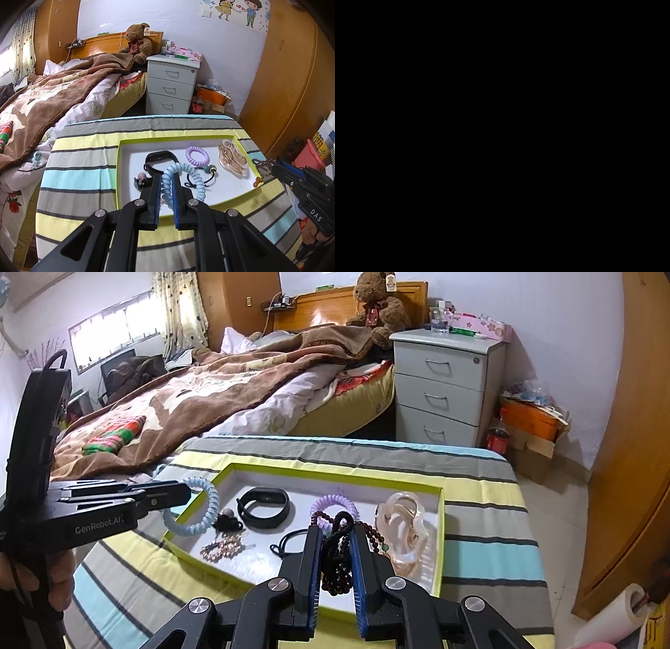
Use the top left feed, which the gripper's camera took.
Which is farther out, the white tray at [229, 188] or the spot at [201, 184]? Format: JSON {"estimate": "white tray at [229, 188]"}
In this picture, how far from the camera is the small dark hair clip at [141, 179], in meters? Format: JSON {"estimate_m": 0.206}
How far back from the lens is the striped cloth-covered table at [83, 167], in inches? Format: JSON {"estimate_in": 8.7}
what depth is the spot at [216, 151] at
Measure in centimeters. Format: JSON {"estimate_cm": 29.5}
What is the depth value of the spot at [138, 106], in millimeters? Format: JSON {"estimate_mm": 1156}
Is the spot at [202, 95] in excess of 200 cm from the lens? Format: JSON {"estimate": false}
